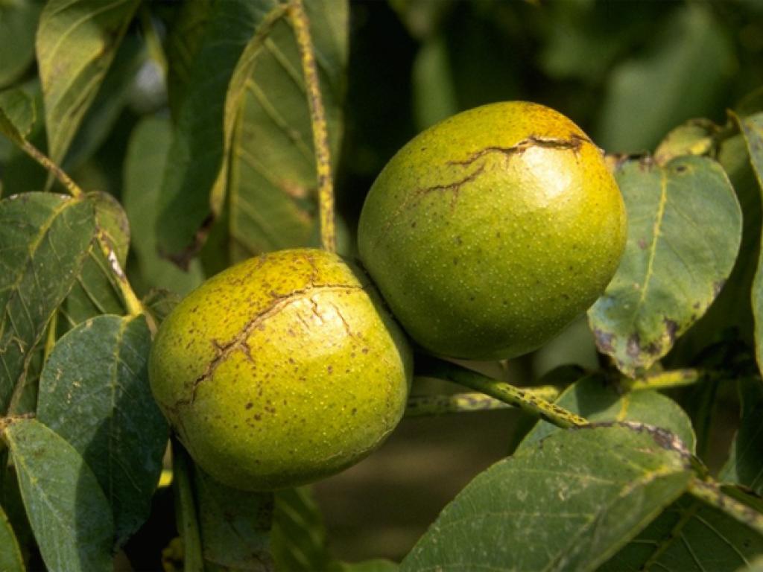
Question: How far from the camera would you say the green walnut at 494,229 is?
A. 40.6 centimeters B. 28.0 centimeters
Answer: B. 28.0 centimeters

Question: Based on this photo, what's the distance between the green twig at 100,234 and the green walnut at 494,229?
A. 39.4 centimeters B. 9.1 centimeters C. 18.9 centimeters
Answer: B. 9.1 centimeters

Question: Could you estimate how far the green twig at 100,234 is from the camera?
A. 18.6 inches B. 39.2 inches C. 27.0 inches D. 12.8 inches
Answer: D. 12.8 inches

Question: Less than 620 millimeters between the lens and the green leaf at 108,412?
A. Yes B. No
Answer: A. Yes

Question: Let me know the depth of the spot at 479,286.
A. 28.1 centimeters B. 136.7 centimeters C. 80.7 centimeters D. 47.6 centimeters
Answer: A. 28.1 centimeters

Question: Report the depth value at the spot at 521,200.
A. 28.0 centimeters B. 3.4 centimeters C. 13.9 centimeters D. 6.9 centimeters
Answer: A. 28.0 centimeters

